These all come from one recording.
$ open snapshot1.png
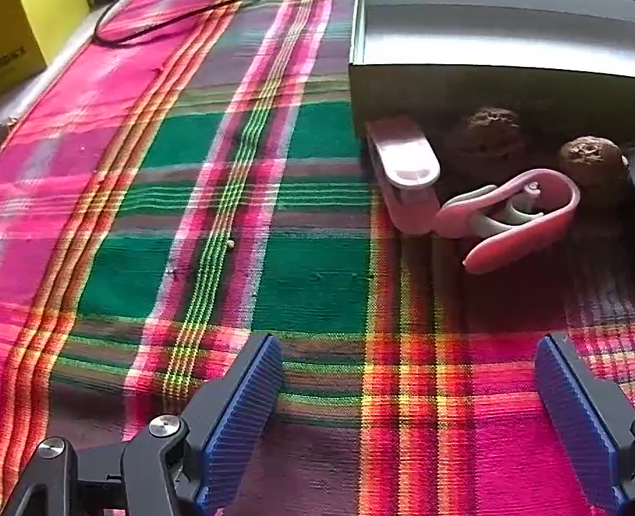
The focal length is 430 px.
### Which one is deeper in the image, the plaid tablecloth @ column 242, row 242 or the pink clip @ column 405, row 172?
plaid tablecloth

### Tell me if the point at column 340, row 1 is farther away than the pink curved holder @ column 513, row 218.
Yes.

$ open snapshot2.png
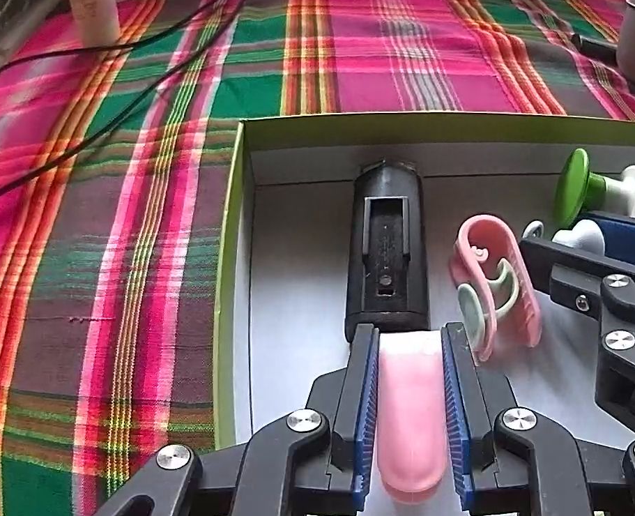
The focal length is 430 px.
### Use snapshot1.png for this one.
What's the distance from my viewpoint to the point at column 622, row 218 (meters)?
0.130

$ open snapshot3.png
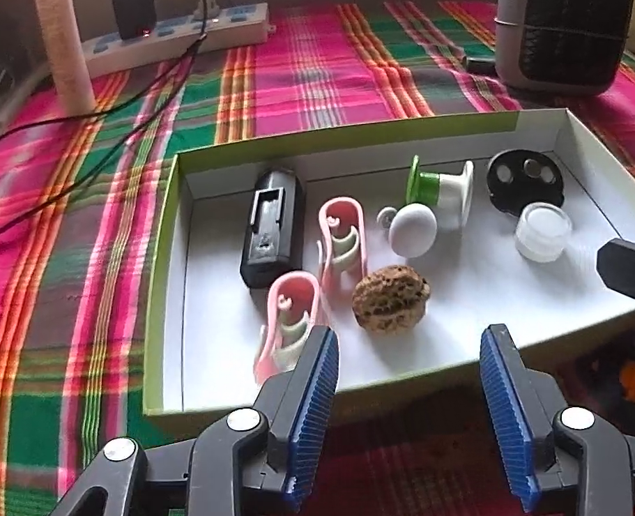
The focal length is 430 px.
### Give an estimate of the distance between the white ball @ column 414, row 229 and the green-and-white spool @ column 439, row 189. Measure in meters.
0.027

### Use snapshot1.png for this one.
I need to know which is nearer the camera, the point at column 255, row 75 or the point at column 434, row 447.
point at column 434, row 447

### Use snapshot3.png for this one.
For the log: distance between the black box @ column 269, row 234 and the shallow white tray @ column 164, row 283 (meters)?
0.052

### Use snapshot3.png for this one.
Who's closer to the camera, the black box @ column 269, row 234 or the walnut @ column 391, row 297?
walnut

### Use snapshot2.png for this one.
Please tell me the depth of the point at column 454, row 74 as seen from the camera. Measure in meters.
0.223

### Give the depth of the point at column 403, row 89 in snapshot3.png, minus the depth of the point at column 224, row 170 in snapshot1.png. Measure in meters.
0.139

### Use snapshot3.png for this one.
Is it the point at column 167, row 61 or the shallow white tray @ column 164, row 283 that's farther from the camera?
point at column 167, row 61

